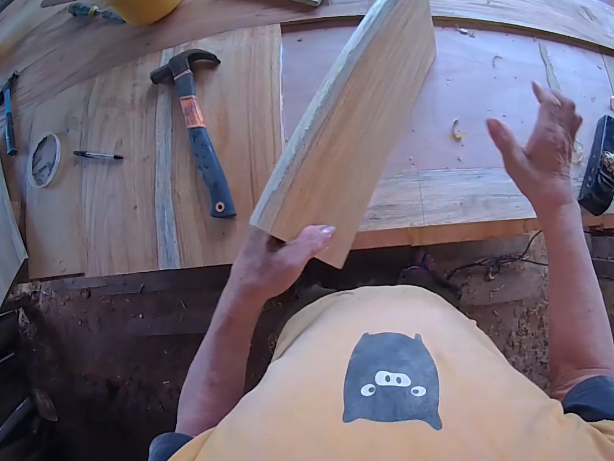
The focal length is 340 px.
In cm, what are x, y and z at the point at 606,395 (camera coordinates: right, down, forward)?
(25.2, 14.2, 18.3)

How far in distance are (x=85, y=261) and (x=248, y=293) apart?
450 millimetres

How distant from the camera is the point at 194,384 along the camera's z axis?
36.5 centimetres

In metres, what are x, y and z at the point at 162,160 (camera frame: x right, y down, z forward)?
(-0.258, -0.125, 0.559)

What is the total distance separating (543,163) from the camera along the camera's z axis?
1.002 feet

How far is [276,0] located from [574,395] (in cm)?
74.5

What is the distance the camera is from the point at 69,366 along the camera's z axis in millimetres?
1417

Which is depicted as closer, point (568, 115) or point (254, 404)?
point (254, 404)

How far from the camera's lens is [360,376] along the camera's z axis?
9.53 inches

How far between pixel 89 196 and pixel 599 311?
838mm

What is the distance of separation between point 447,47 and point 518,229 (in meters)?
0.360

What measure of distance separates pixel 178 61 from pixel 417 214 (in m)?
0.501

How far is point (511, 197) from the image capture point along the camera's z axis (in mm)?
505

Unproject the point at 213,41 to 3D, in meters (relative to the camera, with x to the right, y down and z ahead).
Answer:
(-0.188, -0.352, 0.556)

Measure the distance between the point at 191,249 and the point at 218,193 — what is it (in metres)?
0.104

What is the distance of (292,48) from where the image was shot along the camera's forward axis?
0.558 m

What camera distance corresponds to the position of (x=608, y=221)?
1.602ft

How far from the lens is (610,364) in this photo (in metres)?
0.257

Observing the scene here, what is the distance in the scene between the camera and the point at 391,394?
0.216 m
